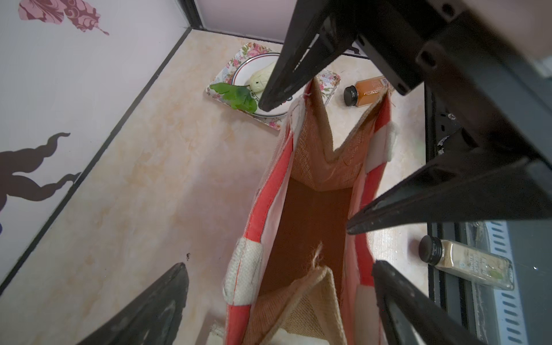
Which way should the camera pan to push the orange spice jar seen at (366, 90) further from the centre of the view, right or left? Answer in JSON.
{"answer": "left"}

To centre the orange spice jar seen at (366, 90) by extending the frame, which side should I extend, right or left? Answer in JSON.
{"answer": "right"}

